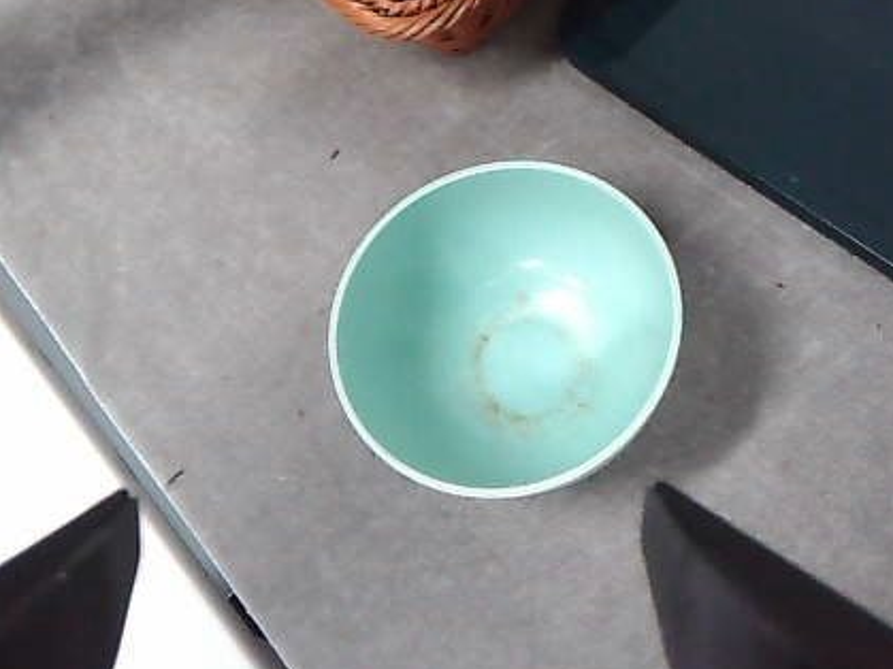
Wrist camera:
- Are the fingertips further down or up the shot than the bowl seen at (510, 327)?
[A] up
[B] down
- [B]
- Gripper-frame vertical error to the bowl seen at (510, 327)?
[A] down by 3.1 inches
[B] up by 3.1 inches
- [A]
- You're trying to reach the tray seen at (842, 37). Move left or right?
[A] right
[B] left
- [A]
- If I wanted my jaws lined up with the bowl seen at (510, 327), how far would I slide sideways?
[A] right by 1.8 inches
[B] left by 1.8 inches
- [A]
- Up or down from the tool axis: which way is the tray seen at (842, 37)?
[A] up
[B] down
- [A]
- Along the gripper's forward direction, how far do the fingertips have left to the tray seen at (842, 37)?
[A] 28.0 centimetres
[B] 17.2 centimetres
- [A]
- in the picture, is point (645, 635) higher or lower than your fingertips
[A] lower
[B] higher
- [A]
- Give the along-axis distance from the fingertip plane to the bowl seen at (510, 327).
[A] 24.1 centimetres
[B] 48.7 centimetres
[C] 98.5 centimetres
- [A]
